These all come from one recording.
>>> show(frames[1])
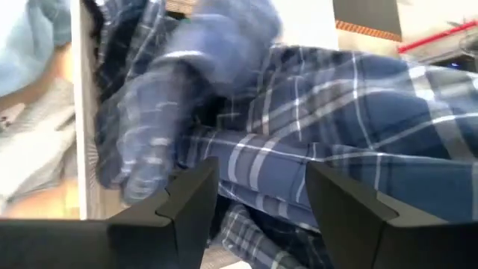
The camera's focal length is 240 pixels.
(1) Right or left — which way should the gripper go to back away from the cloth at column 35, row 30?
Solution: right
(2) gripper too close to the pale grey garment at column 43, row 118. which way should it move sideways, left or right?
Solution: right
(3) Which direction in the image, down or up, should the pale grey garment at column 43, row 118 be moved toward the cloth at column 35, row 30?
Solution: up
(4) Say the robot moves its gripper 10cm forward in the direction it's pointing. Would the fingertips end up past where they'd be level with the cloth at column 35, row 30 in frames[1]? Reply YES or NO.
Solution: NO
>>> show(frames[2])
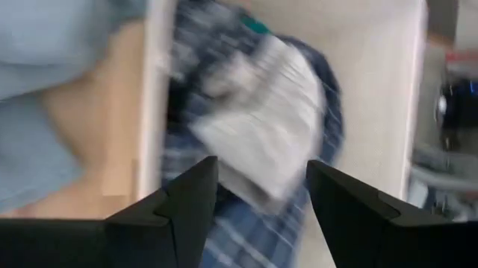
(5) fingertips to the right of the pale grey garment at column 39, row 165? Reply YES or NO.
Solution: YES
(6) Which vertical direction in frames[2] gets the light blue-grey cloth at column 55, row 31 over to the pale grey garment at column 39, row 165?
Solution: down
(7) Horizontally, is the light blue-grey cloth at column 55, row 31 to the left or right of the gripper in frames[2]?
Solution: left
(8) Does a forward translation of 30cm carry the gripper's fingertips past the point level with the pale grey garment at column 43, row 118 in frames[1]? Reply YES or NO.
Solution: YES
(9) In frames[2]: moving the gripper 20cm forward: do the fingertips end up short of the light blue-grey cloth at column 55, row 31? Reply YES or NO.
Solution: NO
